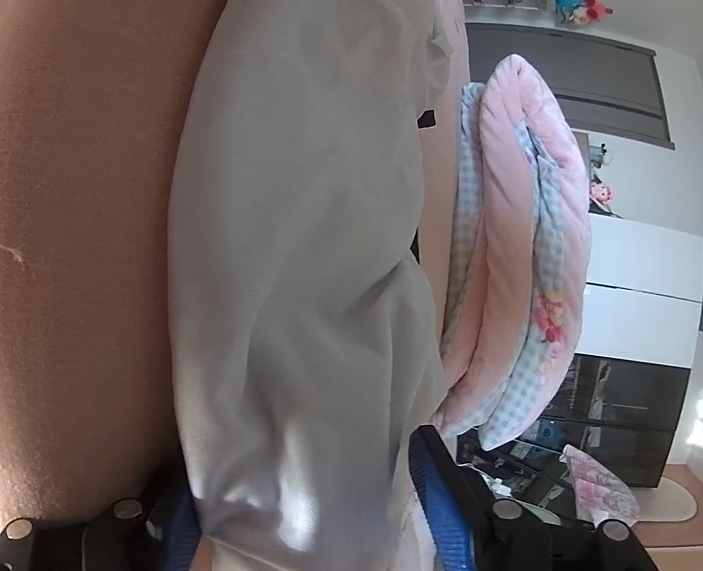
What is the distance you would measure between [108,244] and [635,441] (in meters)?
2.835

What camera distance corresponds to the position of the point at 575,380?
2.050 meters

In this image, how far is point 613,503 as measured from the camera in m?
1.387

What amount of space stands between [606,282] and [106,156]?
2361mm

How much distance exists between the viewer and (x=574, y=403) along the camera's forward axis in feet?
6.684

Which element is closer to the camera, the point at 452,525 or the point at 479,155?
the point at 452,525

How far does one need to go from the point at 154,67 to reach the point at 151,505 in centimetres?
9.8

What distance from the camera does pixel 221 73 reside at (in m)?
0.079

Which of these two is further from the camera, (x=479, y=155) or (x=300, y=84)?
(x=479, y=155)

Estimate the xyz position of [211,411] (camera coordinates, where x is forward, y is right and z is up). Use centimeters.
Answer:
(8.0, -3.1, -2.8)

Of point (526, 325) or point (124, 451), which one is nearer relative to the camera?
point (124, 451)

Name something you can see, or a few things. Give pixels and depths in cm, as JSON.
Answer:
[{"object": "bed", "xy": [53, 267], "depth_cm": 5.5}, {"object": "quilt", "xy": [518, 242], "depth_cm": 81.7}]

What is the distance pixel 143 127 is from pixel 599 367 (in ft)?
8.288

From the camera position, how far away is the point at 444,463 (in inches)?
3.54

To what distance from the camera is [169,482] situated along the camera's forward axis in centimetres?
7.8

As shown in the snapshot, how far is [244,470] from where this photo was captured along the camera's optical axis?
0.275 feet

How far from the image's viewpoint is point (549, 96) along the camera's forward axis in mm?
810

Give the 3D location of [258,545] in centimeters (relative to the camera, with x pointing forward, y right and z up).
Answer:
(8.3, -2.3, -6.7)
